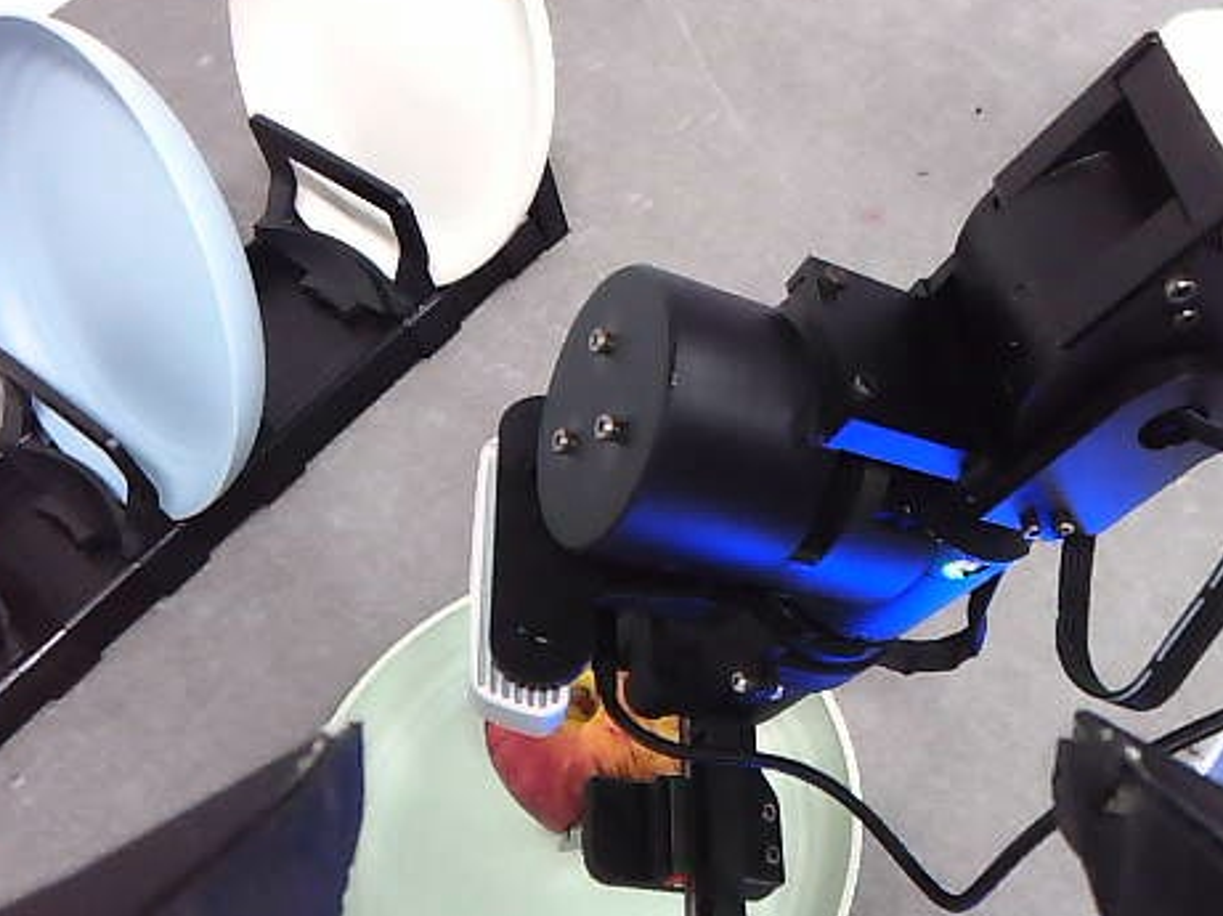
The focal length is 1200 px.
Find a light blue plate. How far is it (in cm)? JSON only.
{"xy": [99, 288], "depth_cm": 50.6}
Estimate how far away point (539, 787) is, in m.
0.399
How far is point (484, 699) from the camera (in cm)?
26.1
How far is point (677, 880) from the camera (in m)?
0.299
